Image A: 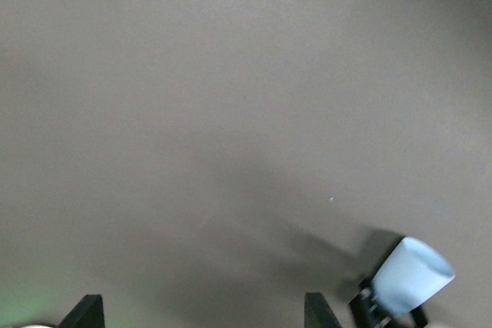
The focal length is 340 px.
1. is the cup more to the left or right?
Right.
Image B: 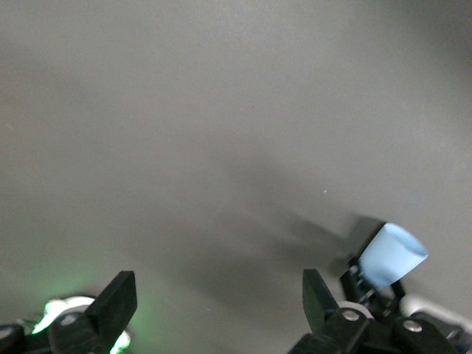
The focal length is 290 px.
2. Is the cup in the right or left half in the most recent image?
Right.
